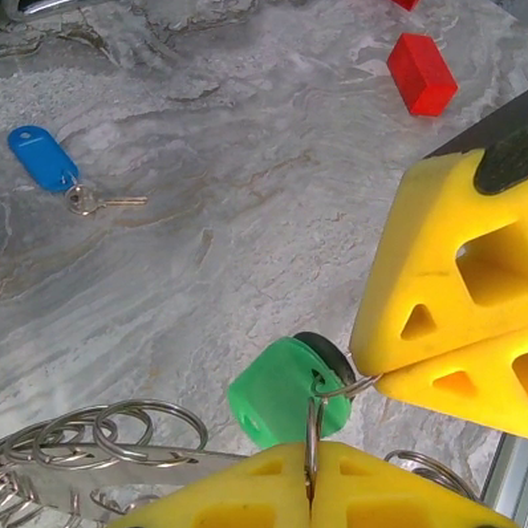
Operator: Could you tell me how far apart the red block at x=418, y=68 and the green key at x=283, y=410 really are? A rough figure will do.
Robot: 35cm
Operator: Hey, how wide's the blue key at x=44, y=158? A rough figure will do.
Robot: 2cm
Operator: The red block at x=418, y=68 width? A rough figure will do.
Robot: 4cm
Operator: How long is the red block at x=418, y=68, as best you can tell? A rough figure will do.
Robot: 7cm
